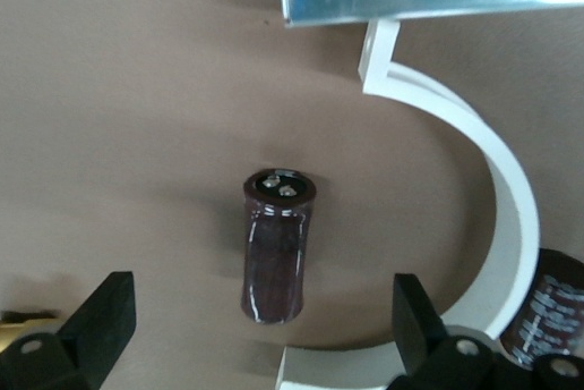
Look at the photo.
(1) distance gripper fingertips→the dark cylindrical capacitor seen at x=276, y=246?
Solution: 20 mm.
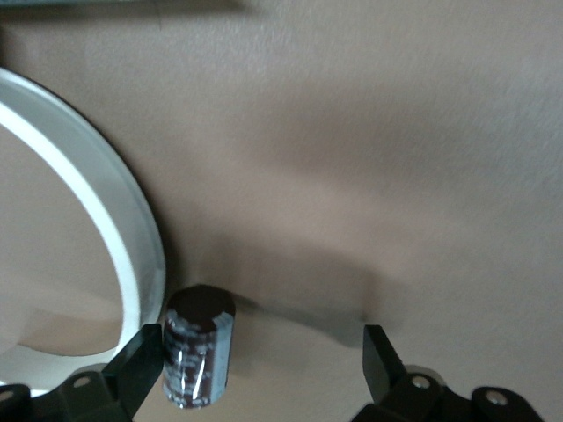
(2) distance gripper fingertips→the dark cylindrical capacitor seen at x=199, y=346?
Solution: 38 mm.
